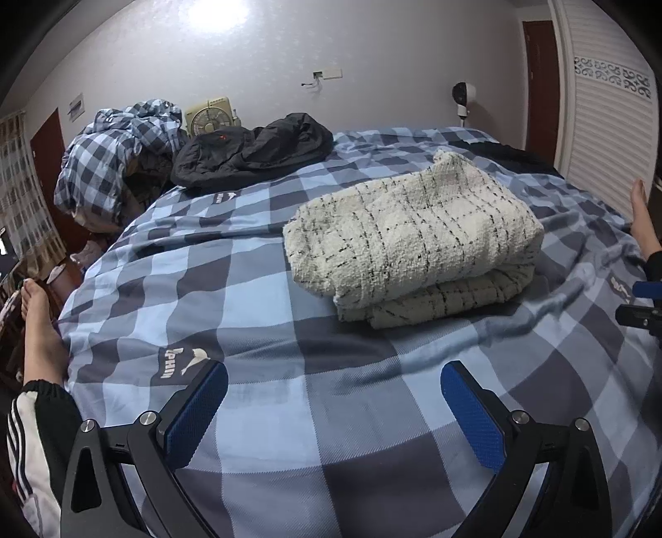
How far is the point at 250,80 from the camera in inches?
58.27

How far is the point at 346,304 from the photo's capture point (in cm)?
20.9

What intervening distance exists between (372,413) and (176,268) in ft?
1.17

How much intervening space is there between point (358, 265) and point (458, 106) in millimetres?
2626

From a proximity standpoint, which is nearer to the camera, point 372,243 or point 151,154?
point 372,243

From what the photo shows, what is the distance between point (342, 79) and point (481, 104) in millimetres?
1516

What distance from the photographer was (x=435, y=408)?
16.8 cm

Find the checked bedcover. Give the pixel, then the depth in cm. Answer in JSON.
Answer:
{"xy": [290, 414], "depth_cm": 17.7}

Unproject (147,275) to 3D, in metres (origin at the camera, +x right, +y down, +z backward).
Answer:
(-0.322, -0.019, -0.351)

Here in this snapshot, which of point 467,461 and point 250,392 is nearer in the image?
point 467,461

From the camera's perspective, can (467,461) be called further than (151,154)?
No

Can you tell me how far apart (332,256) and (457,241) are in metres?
0.11

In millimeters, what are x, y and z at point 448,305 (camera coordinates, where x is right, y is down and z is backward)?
(107, 18, -224)

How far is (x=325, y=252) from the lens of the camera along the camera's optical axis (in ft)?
0.70

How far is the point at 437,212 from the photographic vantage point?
0.23 metres

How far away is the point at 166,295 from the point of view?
311 mm

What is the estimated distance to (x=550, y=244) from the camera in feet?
1.01

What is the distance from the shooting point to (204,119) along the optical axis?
4.717 ft
